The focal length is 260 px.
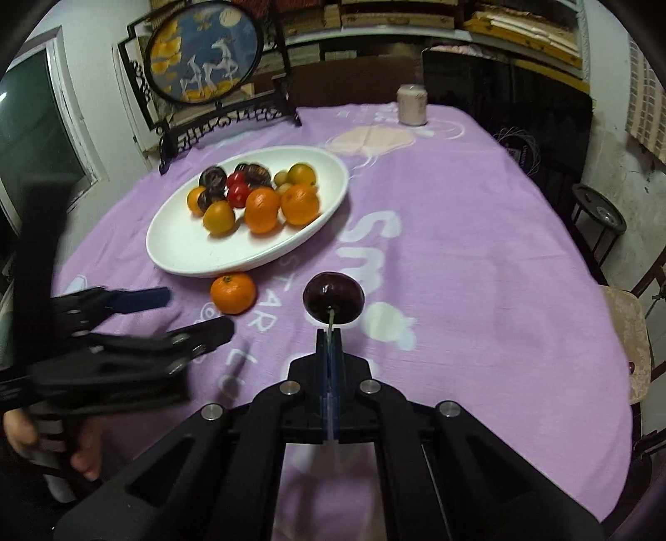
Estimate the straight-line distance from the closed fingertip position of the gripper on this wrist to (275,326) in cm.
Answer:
7.7

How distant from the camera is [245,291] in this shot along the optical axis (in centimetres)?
19.7

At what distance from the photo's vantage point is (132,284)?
250mm

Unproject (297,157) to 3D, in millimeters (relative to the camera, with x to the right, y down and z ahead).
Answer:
(-48, -168, 347)

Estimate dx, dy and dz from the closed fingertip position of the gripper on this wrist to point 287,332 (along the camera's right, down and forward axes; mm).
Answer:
(-33, 9, 59)

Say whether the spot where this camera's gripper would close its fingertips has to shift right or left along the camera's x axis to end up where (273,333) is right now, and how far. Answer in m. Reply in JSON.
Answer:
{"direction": "left", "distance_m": 0.044}

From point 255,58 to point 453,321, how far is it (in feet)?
2.248

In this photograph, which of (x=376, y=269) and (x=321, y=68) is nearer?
(x=376, y=269)

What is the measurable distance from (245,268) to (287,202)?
77 millimetres

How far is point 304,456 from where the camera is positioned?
12.4 centimetres

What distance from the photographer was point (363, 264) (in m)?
0.221

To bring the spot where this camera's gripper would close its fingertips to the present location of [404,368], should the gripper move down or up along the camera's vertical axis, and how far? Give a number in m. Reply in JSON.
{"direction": "down", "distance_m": 0.027}

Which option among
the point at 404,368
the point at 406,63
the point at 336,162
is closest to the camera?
the point at 404,368

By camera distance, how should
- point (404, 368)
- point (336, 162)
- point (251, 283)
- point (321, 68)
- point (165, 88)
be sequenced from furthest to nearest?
1. point (321, 68)
2. point (165, 88)
3. point (336, 162)
4. point (251, 283)
5. point (404, 368)

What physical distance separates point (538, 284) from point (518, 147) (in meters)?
1.194

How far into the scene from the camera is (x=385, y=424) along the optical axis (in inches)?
2.44

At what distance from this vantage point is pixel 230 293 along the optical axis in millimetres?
192

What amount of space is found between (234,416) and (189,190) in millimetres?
361

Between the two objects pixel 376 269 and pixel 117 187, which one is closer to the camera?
pixel 376 269

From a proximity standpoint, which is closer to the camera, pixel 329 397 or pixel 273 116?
pixel 329 397

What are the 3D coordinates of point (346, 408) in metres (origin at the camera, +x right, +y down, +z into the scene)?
(0.005, 0.044, 0.074)

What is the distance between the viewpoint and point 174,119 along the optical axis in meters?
1.189

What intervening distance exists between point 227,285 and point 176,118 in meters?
1.654

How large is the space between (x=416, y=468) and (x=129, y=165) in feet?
5.685

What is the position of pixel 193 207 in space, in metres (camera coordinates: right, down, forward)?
(-0.180, -0.085, 0.296)

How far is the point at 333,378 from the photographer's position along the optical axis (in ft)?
0.290

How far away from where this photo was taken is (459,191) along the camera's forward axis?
0.896 feet
